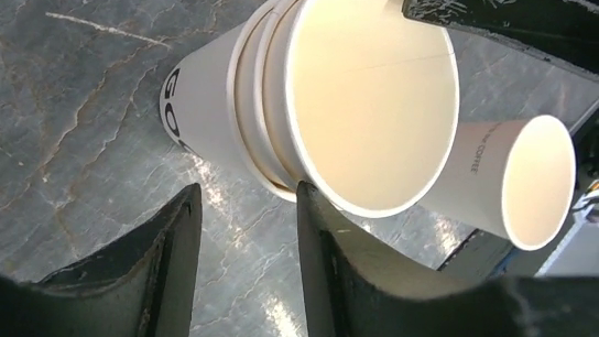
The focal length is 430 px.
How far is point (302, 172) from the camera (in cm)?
13.9
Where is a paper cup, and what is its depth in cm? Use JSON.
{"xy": [504, 184], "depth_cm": 25.7}
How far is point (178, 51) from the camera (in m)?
0.262
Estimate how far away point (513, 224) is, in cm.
28.1
